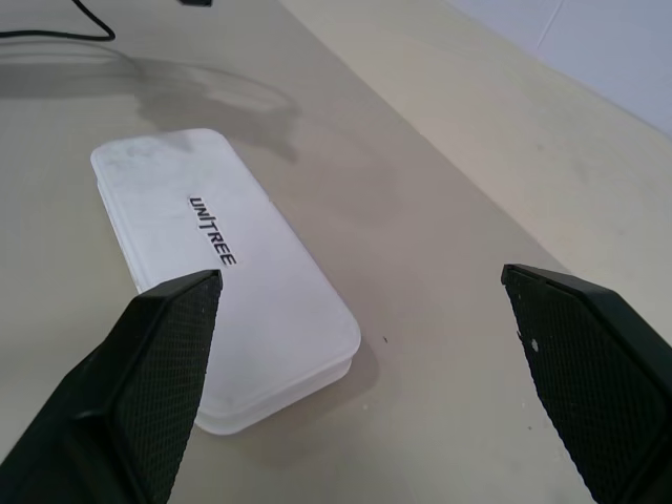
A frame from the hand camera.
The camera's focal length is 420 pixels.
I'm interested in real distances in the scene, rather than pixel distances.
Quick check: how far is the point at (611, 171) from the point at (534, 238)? 186 mm.
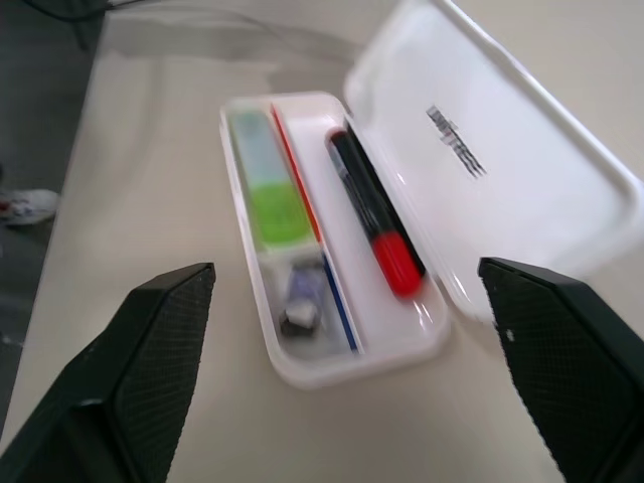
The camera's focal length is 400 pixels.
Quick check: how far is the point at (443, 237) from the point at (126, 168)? 207 mm.
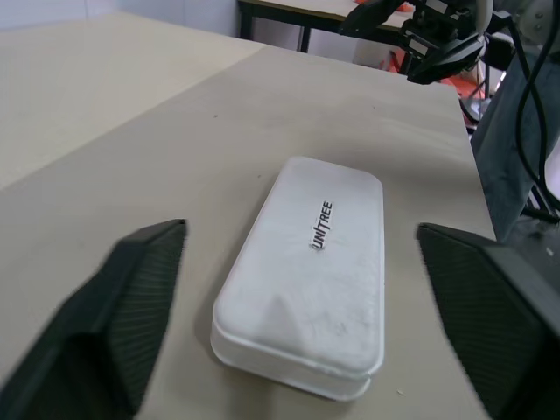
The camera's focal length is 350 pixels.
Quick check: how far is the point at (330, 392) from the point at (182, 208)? 156 mm.
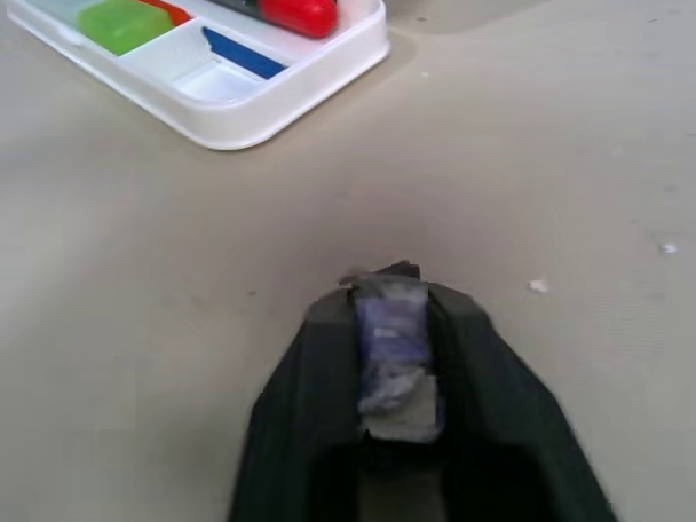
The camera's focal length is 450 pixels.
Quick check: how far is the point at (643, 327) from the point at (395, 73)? 127 mm.
